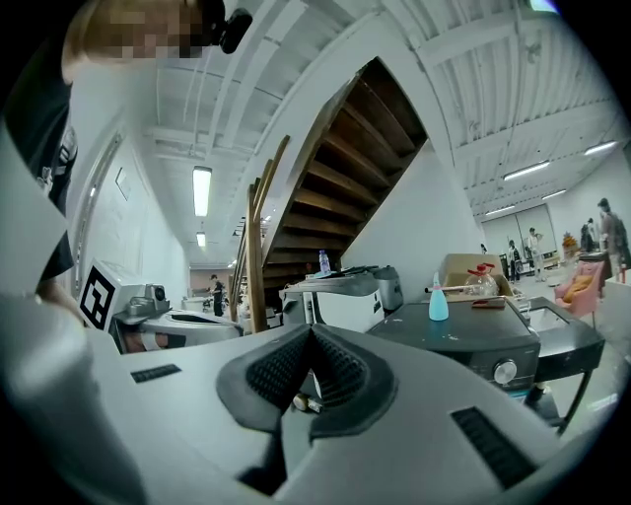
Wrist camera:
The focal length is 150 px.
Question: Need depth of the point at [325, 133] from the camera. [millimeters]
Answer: about 948 millimeters

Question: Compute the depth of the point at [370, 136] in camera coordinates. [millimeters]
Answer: about 1141 millimeters

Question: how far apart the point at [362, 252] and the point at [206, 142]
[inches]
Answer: about 90.6 inches

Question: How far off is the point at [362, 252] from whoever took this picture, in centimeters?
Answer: about 215.2 centimeters

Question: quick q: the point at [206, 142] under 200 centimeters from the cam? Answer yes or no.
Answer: yes

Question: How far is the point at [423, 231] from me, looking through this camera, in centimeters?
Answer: about 155.5 centimeters

